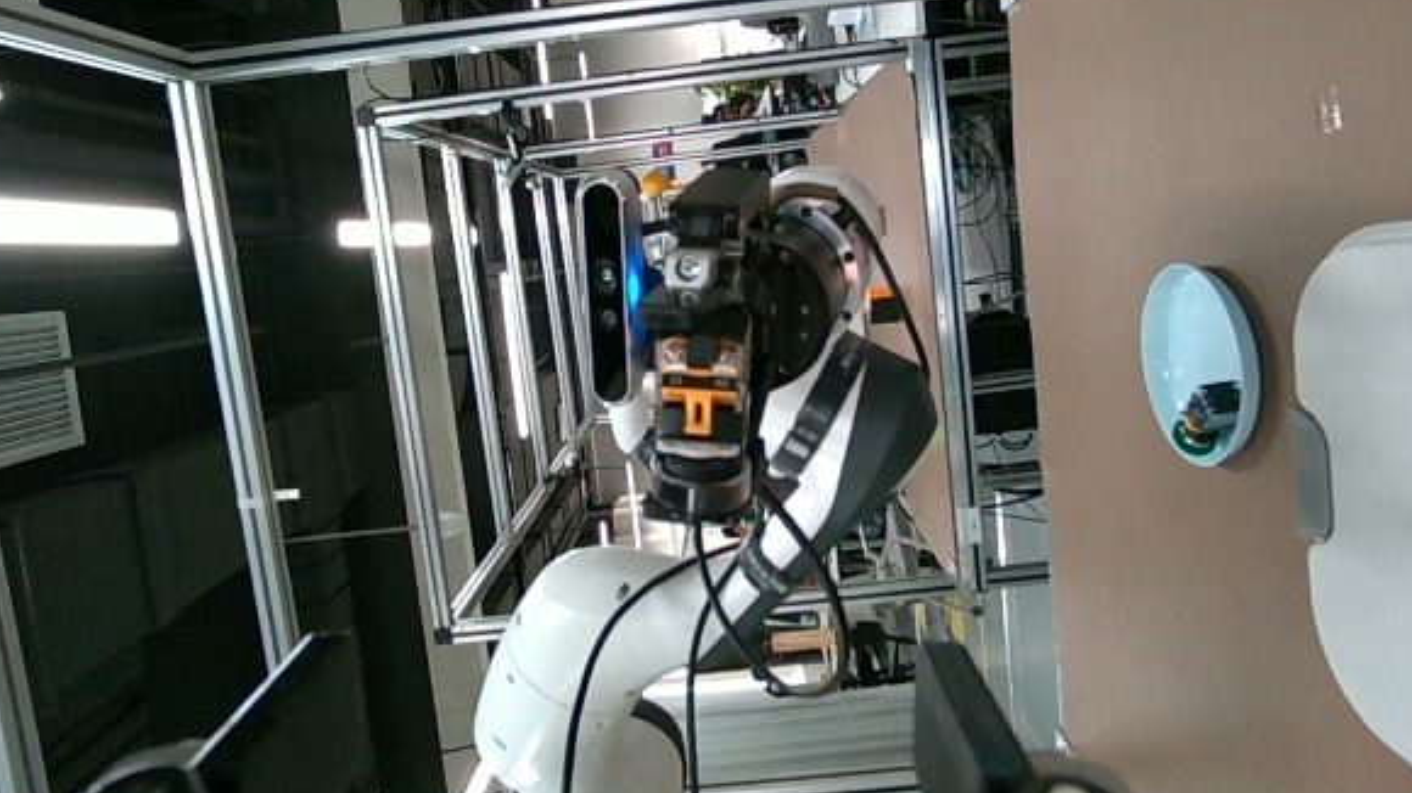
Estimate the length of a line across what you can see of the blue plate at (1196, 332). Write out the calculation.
True size ≈ 17.6 cm
Edges: (1201, 268), (1201, 465)
Size in the image = 465 - 268 = 197 px
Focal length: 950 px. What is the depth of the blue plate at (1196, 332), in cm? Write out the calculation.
Depth = focal length * true size / size in the image = 950 * 17.6 / 197 = 84.9 cm
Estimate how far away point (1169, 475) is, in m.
0.953
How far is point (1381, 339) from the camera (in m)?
0.389
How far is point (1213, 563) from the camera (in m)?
0.877
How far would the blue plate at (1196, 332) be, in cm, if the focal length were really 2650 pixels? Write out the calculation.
Depth = focal length * true size / size in the image = 2650 * 17.6 / 197 = 236.8 cm
